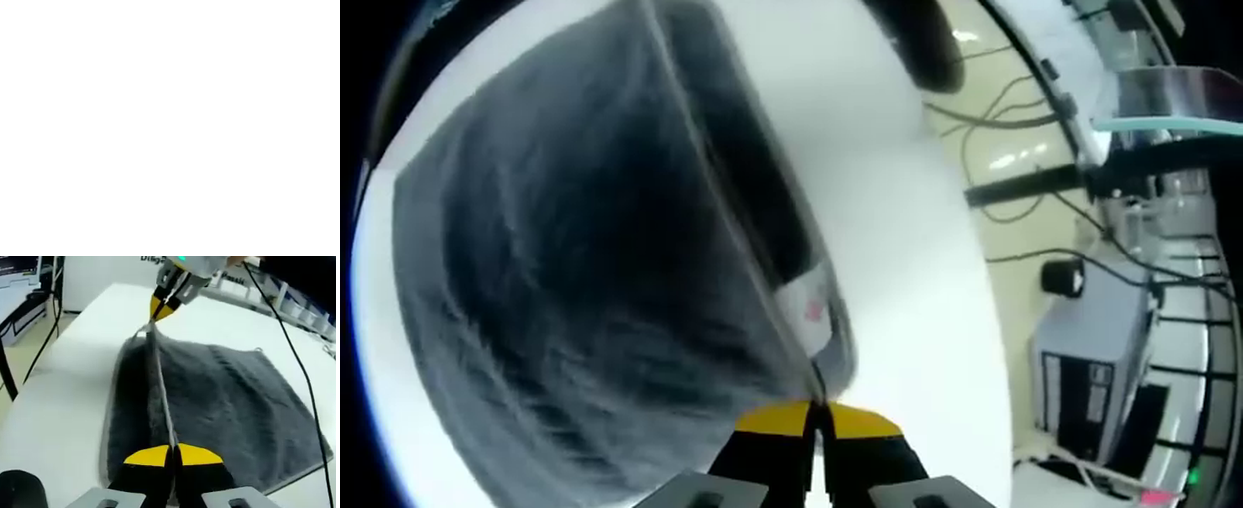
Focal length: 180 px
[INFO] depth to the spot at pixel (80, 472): 5.8 inches.
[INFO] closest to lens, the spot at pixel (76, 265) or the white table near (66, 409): The white table near (66, 409).
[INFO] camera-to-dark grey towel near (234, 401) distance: 10.6 inches.
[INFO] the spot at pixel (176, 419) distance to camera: 8.7 inches.
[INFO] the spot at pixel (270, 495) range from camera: 6.2 inches.
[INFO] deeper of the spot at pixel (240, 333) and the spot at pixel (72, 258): The spot at pixel (72, 258).
